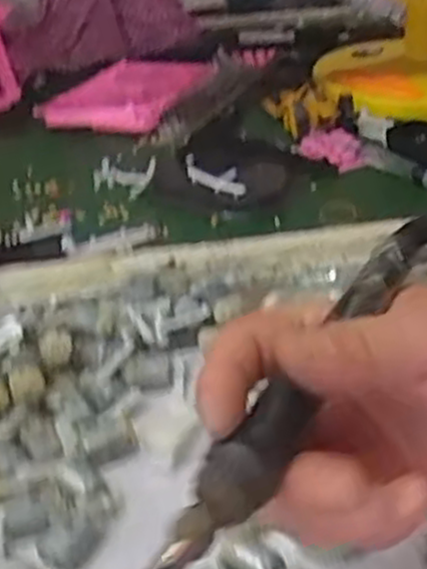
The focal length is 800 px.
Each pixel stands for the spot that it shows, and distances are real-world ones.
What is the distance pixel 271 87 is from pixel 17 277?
0.346 meters

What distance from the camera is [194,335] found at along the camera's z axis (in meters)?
0.497

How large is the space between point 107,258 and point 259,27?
529 millimetres

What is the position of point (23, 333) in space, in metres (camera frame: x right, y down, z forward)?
(-0.107, 0.027, 0.477)

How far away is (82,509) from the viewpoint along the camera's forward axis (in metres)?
0.389

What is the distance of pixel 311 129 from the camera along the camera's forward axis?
2.306 feet

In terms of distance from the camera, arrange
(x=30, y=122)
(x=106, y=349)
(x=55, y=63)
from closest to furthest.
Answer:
(x=106, y=349) < (x=30, y=122) < (x=55, y=63)

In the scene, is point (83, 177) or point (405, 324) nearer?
point (405, 324)

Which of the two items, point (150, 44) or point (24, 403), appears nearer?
point (24, 403)

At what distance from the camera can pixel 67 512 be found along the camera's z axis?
0.392m

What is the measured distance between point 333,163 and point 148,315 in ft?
0.811

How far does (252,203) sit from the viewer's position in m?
0.610

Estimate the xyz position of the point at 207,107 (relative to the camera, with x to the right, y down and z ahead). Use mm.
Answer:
(-6, -167, 747)

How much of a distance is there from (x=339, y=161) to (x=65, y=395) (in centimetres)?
32.5

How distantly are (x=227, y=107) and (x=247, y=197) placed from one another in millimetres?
167

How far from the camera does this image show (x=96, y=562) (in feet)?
1.265

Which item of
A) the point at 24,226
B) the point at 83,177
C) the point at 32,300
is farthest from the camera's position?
the point at 83,177

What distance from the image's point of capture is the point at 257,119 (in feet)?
2.414

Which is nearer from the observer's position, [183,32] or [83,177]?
[83,177]

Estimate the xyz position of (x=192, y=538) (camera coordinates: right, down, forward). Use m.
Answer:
(-0.005, 0.067, 0.225)

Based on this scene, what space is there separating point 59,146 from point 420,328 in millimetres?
560

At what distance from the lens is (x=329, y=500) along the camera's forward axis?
231 millimetres

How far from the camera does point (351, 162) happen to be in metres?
0.661
